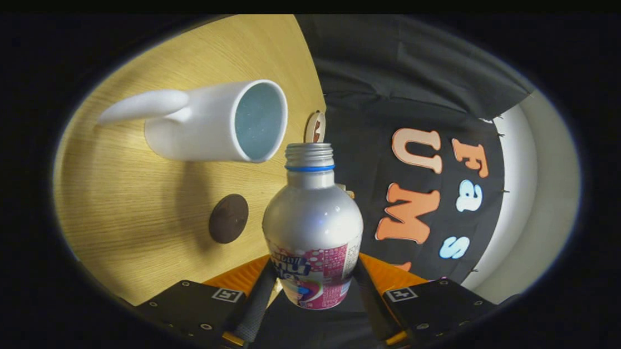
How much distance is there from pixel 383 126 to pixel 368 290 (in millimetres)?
848

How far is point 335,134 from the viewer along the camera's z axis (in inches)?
32.50

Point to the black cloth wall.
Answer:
[394, 84]

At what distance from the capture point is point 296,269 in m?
0.099

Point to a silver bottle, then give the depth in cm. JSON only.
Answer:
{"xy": [312, 223], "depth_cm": 9.3}

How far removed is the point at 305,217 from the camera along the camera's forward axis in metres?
0.095

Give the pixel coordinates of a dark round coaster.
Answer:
(228, 218)

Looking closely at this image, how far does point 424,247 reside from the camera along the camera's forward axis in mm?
692

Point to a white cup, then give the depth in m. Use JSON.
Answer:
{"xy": [216, 122], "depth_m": 0.086}

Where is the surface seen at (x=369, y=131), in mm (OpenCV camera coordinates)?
(280, -239, 800)

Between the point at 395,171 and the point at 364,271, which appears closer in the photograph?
the point at 364,271

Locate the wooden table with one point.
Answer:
[133,217]

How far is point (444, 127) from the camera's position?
0.716 m

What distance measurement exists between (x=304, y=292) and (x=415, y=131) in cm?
90.6

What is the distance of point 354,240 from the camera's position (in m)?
0.102

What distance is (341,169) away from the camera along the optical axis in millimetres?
815

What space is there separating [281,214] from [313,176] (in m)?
0.031

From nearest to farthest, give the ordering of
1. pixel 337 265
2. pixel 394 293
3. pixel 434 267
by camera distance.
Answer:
1. pixel 394 293
2. pixel 337 265
3. pixel 434 267

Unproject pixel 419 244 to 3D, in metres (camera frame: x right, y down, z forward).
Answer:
(0.542, 0.384, 0.700)

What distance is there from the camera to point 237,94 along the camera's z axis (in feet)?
0.282

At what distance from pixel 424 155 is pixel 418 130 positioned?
14.4cm

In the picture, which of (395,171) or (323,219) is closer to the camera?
(323,219)
